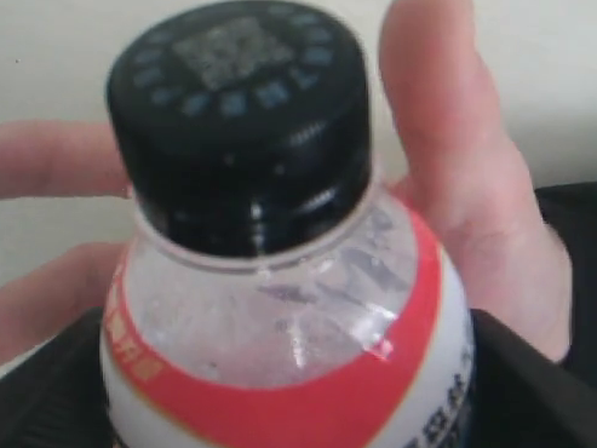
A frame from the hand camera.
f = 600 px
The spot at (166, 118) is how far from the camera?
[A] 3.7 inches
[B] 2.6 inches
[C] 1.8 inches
B
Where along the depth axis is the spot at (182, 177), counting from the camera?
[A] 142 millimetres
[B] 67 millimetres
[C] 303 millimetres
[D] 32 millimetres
B
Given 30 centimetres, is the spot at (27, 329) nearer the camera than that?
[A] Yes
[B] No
A
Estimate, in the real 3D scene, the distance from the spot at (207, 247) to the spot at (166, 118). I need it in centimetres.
1.8 centimetres
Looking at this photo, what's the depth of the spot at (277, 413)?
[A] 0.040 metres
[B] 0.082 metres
B
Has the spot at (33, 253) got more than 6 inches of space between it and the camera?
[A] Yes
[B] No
A
